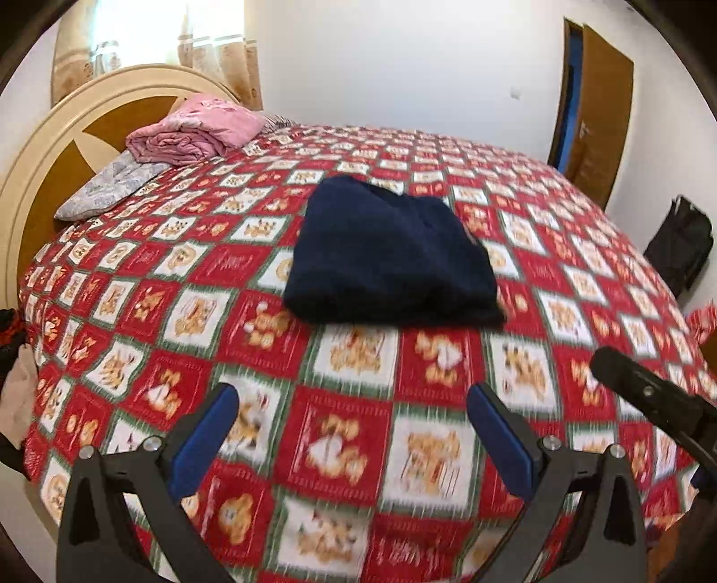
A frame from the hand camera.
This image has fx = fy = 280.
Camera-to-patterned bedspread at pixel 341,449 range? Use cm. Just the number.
20.2
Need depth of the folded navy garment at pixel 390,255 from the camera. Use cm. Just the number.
26.8
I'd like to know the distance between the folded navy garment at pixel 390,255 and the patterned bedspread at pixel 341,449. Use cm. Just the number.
18.4
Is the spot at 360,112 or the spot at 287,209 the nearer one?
spot at 287,209
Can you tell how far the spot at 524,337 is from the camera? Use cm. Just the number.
26.1
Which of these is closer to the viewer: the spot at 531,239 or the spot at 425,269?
spot at 425,269
